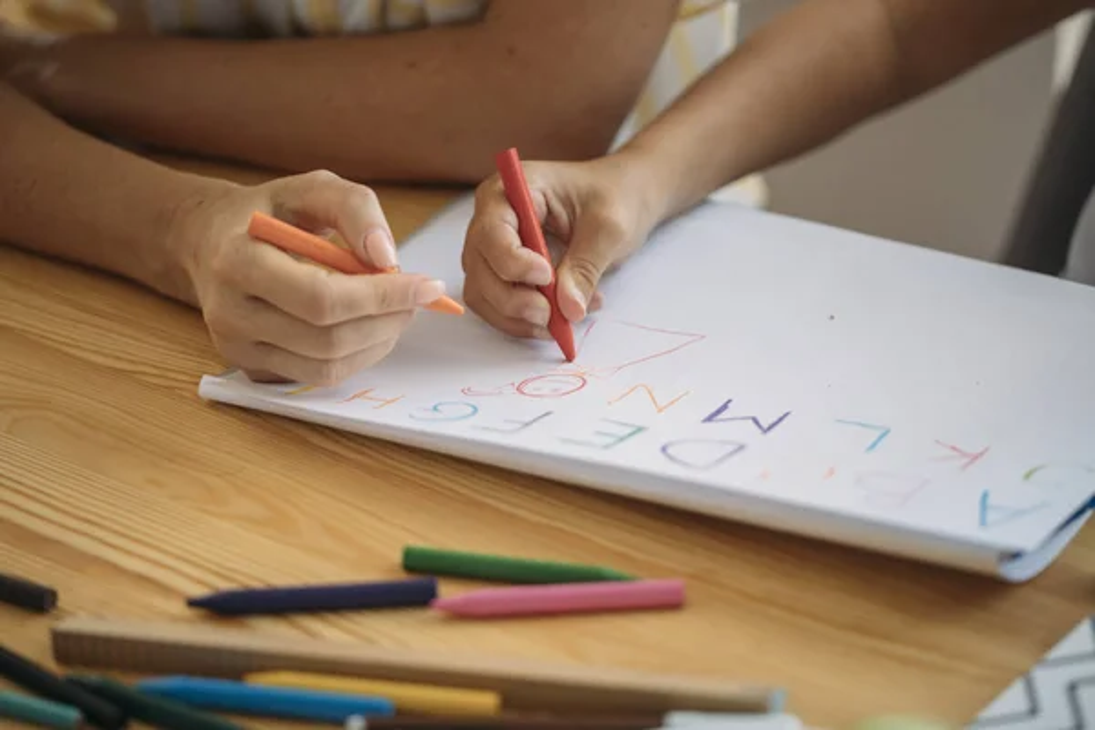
Compute the real length of the green marker seen at (502,568). (in millimeters)
98 mm
The blue marker seen at (267,699) — real length? (in millimeters)
101 mm
Give me the width of the blue marker seen at (267,699), please. (in millimeters)
11 mm
How wide should I open the fingers to get around the pink marker seen at (566,599)? (in millimeters)
11 mm
